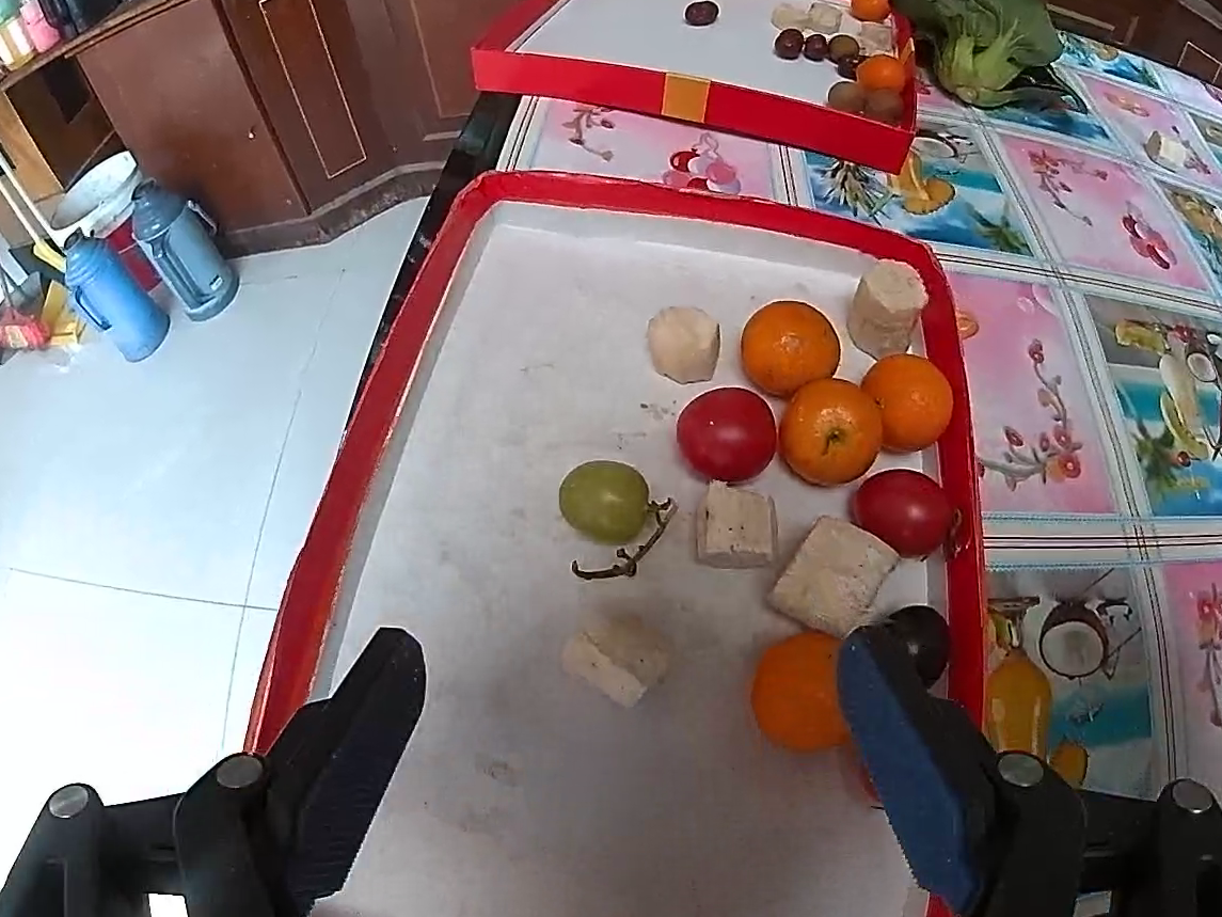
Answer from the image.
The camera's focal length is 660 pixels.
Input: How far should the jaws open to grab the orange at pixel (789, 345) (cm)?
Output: 3.6 centimetres
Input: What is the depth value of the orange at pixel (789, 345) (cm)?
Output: 21.9 centimetres
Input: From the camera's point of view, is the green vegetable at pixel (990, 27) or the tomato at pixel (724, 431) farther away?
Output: the green vegetable
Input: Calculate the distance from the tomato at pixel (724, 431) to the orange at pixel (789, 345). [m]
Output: 0.041 metres
